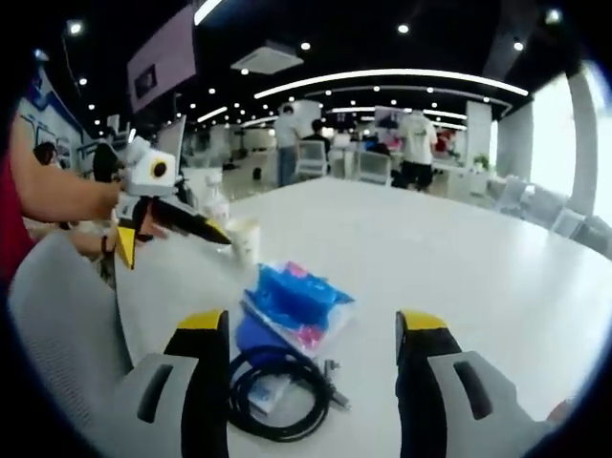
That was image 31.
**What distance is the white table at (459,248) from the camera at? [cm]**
~41.8 cm

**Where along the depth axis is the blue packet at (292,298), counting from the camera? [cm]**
~24.2 cm

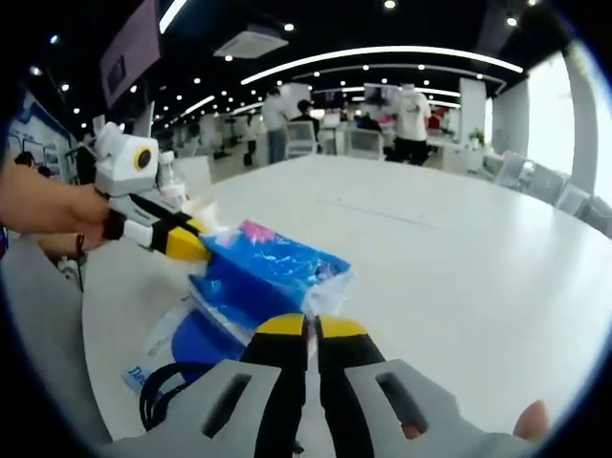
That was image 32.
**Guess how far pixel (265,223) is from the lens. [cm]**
~40.0 cm

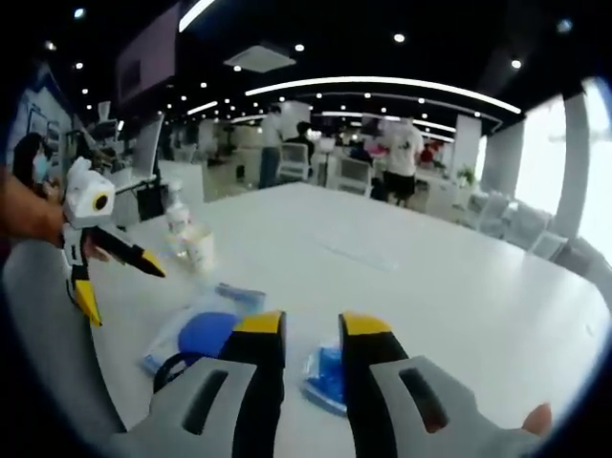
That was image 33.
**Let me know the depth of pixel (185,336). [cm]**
~21.5 cm

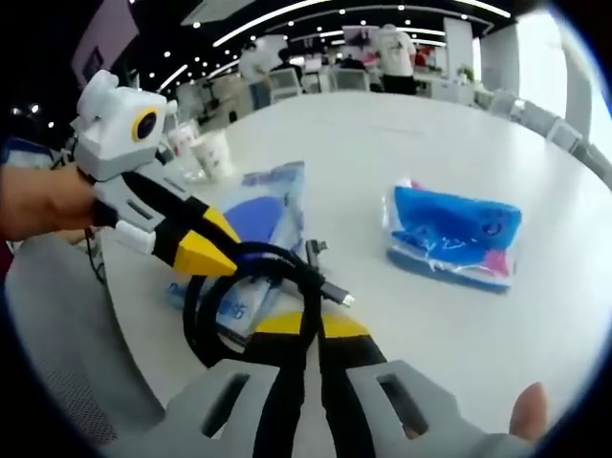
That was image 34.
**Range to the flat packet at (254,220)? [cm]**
~21.9 cm

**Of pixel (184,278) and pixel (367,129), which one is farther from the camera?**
pixel (367,129)

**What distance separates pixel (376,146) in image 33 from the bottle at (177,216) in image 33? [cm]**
~323.9 cm

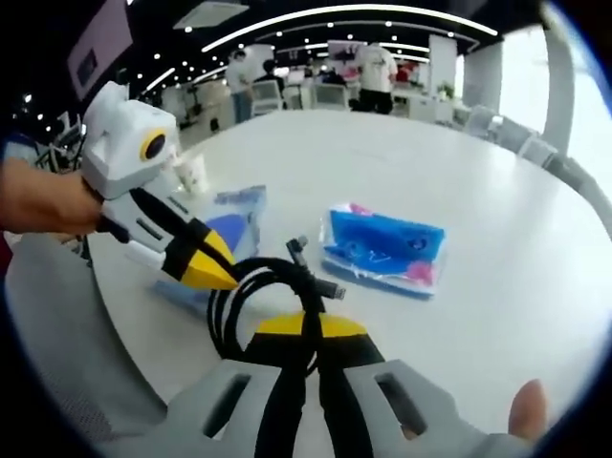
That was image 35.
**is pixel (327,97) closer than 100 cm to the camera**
no

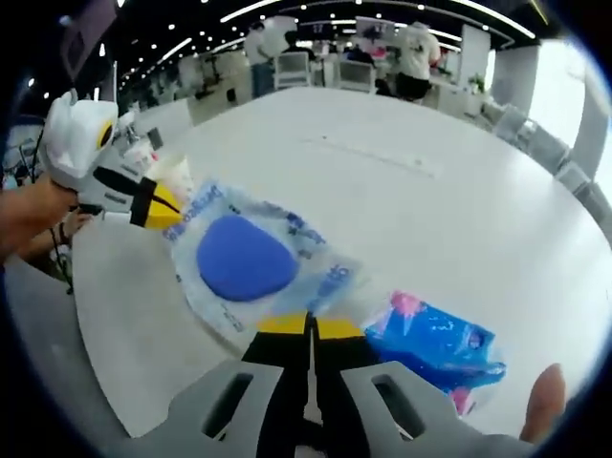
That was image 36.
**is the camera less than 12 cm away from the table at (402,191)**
no

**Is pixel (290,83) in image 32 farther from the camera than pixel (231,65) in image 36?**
yes

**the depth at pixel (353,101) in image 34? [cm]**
~69.2 cm

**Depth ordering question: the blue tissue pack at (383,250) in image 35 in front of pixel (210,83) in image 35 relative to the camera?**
yes

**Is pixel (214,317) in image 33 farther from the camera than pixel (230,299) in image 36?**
yes

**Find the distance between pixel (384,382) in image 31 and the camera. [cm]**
~16.3 cm

